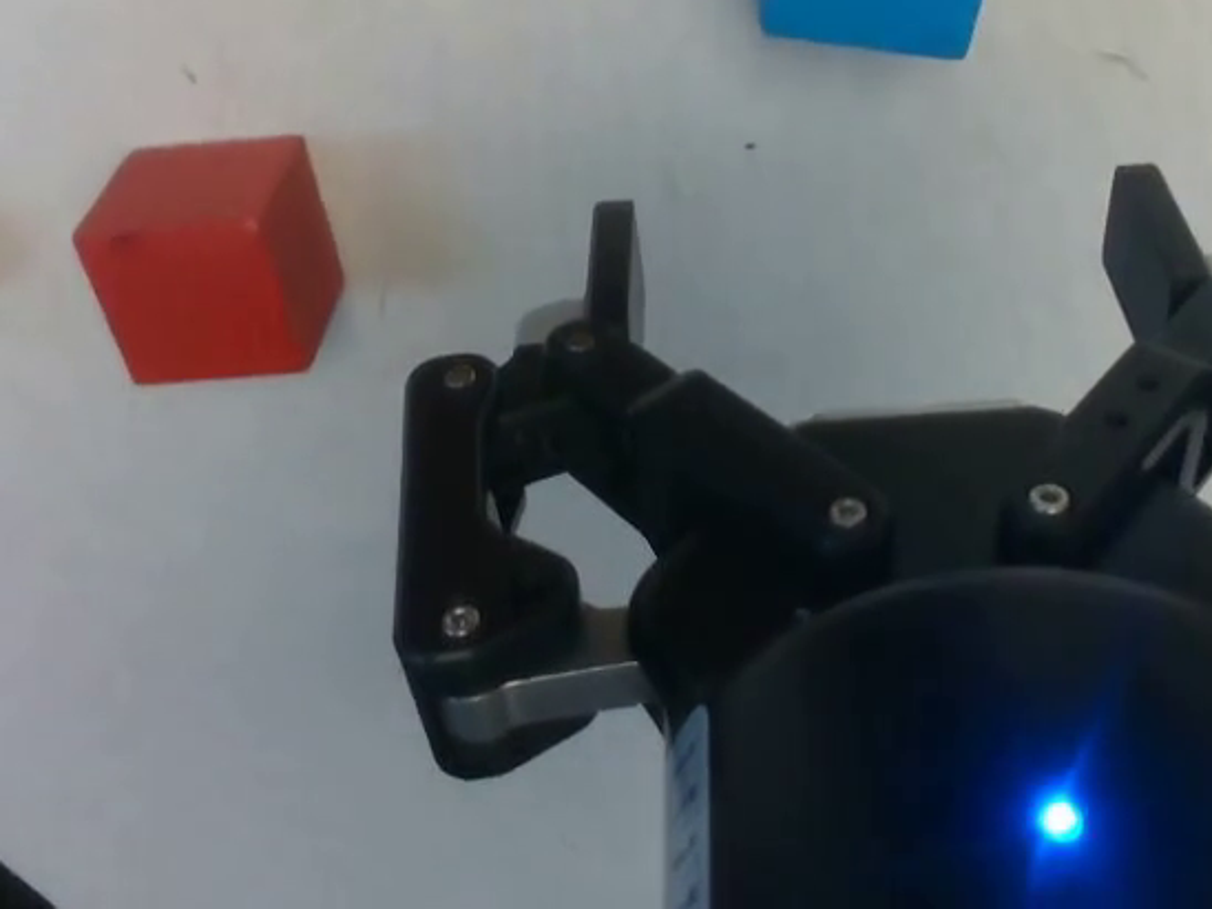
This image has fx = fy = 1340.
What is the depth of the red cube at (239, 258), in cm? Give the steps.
Real size: about 6.8 cm
Edges: (87, 271), (334, 250)
Size in the image = sqrt((334 - 87)^2 + (271 - 250)^2) = 248 px
Distance = focal length * real size / size in the image = 1340 * 6.8 / 248 = 36.7 cm
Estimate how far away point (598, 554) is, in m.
0.489
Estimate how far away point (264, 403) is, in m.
0.445
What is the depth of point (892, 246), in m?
0.411
